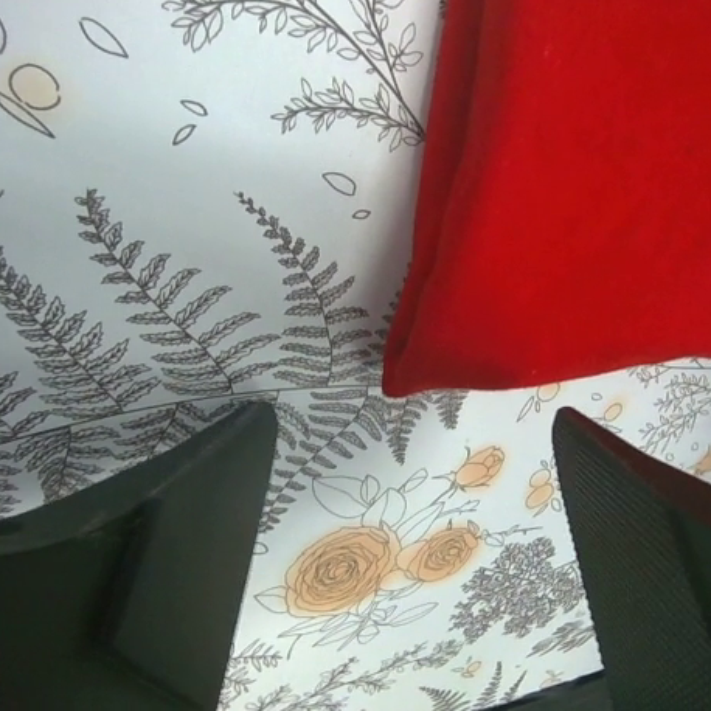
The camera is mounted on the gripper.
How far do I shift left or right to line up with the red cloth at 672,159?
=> 70 millimetres to the right.
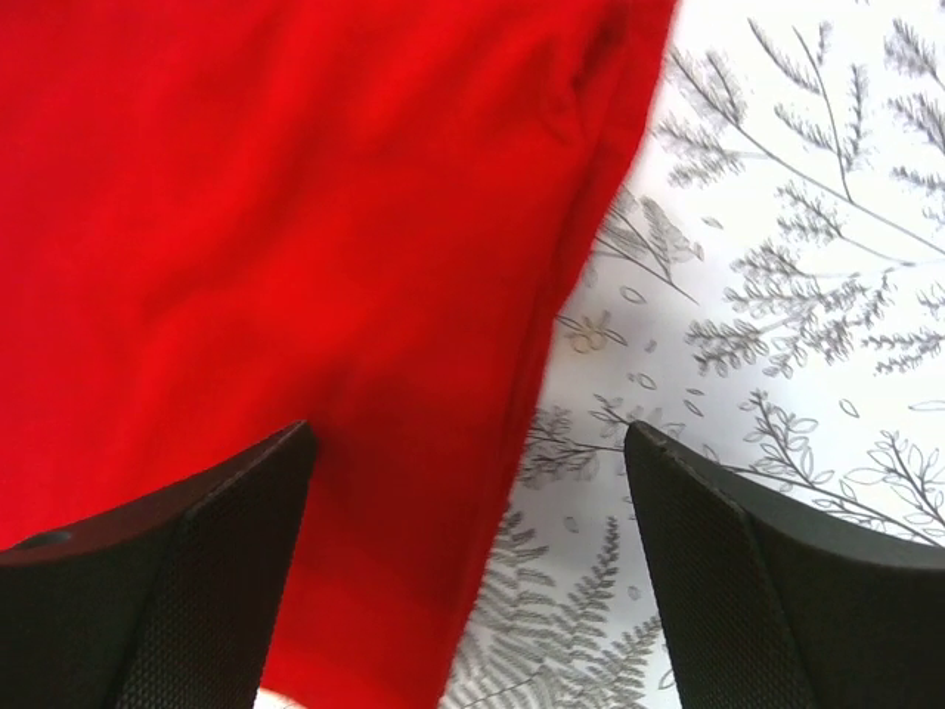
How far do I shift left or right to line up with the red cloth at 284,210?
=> 49 millimetres to the left.
